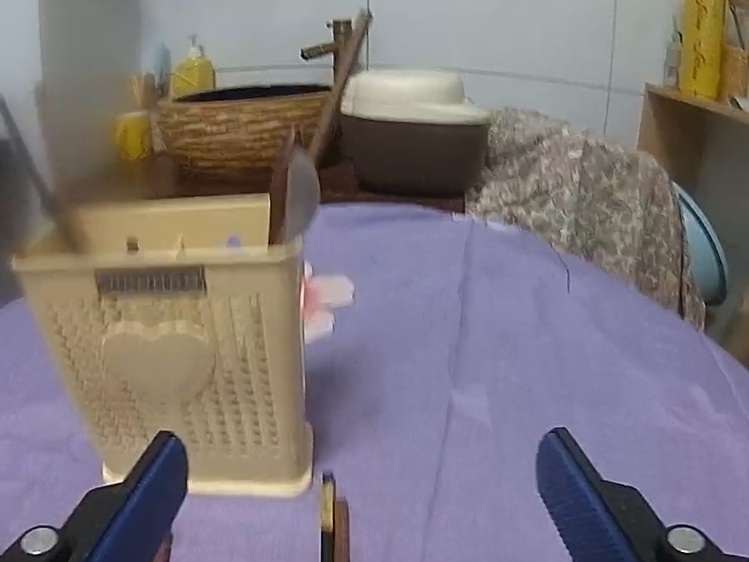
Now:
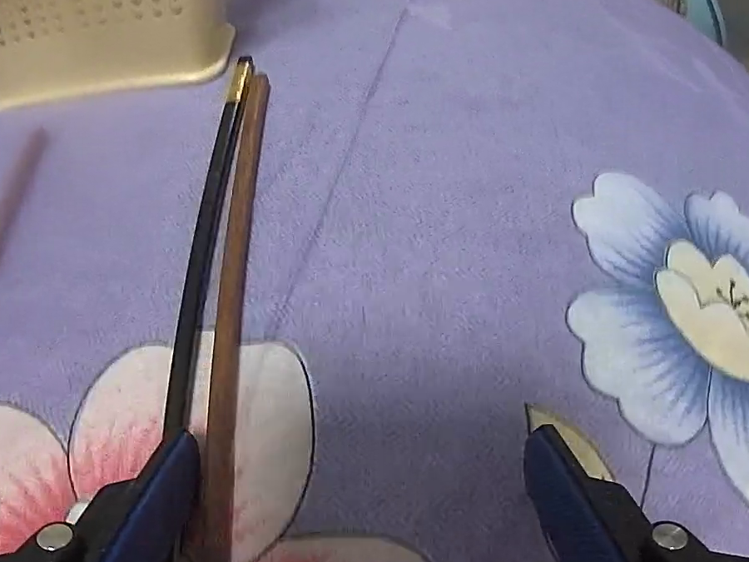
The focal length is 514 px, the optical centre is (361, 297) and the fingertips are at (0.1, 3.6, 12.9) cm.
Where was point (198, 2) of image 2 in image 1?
[290, 434]
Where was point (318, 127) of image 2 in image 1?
[393, 556]
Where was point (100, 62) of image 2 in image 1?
[209, 472]
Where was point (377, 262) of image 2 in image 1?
out of view
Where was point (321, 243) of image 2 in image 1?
out of view
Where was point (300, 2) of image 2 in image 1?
[363, 396]
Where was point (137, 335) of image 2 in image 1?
out of view
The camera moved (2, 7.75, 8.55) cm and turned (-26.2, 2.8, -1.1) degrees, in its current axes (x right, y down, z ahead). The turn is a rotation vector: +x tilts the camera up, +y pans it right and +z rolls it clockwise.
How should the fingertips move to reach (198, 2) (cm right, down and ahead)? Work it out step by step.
Match in image 1: (290, 434)
Lens distortion: too large to triangulate
Depth by eye ≈ 18.6 cm
Right of the camera ≈ -7.0 cm
Down from the camera ≈ -12.6 cm
From the fingertips = (right, down, depth) - fingertips = (-7.0, -12.6, 18.6) - (0.1, 3.6, 12.9) = (-7.1, -16.2, 5.7) cm
Would the fingertips close on that exact spot? no
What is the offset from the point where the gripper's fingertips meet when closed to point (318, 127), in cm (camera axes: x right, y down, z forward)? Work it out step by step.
Match in image 1: (393, 556)
Lens distortion: too large to triangulate
Depth by eye ≈ 19.6 cm
Right of the camera ≈ -1.7 cm
Down from the camera ≈ -6.8 cm
From the fingertips = (right, down, depth) - fingertips = (-1.7, -6.8, 19.6) - (0.1, 3.6, 12.9) = (-1.8, -10.4, 6.7) cm
Would the fingertips close on that exact spot? no
